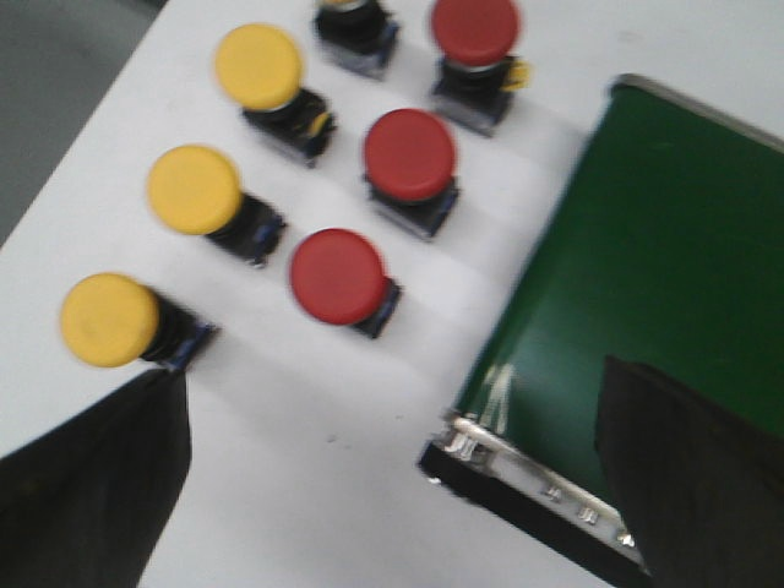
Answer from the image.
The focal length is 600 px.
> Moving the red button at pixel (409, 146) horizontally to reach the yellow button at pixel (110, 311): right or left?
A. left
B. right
A
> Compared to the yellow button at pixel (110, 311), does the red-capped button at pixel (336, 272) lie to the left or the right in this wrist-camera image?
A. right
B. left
A
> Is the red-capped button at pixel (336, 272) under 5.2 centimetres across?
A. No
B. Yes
B
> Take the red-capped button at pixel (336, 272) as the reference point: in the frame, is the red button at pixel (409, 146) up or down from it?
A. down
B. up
B
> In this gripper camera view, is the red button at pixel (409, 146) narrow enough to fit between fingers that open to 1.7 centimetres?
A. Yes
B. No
B
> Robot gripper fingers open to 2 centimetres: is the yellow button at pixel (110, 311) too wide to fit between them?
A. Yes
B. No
A
